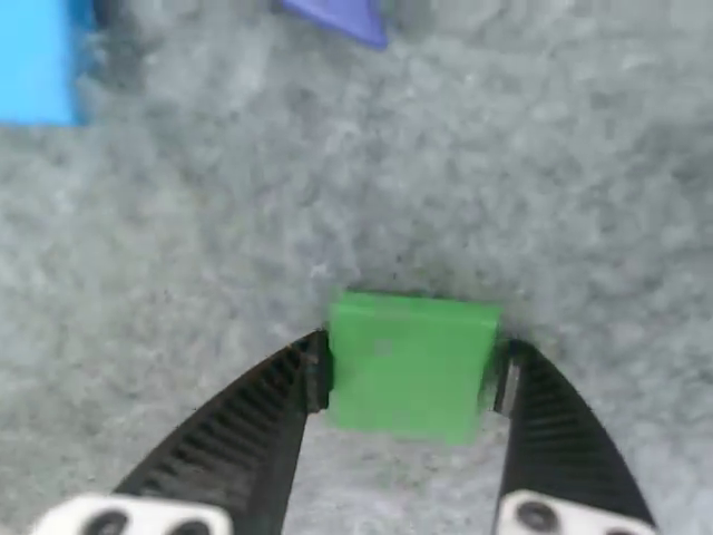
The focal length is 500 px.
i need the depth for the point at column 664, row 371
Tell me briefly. It's 12.6 cm away.
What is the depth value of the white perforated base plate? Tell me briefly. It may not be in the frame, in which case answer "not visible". not visible
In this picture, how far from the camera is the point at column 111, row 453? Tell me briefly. It's 16.2 cm away.
